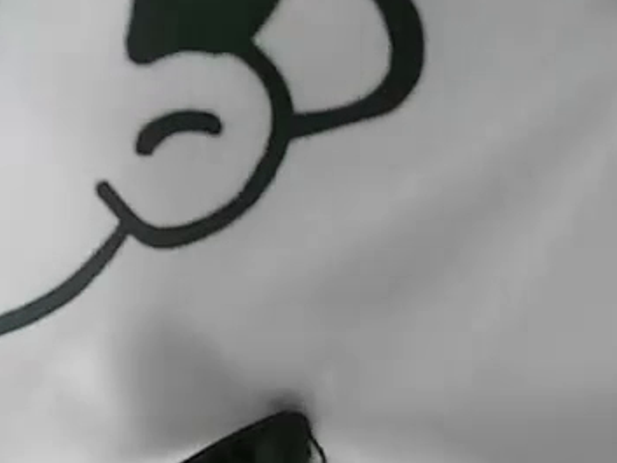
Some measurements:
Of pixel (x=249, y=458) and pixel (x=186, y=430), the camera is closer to pixel (x=249, y=458).
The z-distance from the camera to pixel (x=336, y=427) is 15.0 cm.
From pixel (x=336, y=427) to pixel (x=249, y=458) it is 2.5 cm.
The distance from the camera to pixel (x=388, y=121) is 13.8 cm.
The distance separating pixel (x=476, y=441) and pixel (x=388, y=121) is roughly 6.1 cm.
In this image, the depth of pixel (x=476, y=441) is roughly 14.4 cm.
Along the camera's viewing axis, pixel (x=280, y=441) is 13.6 cm out.
